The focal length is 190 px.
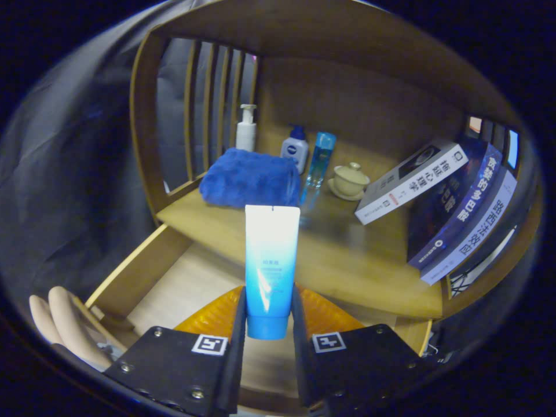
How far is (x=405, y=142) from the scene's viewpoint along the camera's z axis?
33.7cm

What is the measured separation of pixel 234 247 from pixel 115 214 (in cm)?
60.1

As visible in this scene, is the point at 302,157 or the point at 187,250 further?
the point at 302,157

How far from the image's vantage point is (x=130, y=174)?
504mm

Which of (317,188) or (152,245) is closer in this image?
(152,245)

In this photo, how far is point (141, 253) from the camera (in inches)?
9.26

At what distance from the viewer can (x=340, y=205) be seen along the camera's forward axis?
37.2 centimetres

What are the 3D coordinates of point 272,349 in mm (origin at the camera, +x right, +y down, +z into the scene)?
(-5, 261, 224)

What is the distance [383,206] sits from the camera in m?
0.290

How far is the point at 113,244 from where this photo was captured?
0.522m

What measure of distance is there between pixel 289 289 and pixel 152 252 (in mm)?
257

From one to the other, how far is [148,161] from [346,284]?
0.340 meters

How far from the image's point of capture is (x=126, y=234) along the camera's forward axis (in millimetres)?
577

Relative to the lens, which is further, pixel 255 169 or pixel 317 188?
pixel 317 188

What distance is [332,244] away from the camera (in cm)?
27.8

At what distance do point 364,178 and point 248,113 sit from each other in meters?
0.288

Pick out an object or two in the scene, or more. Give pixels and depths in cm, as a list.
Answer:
- folded blue towel (248, 176): 29.6 cm
- open drawer (167, 278): 29.9 cm
- blue cosmetic tube (271, 263): 12.0 cm
- bench (352, 255): 26.5 cm

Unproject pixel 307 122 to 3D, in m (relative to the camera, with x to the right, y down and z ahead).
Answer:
(0.073, -0.236, 0.407)
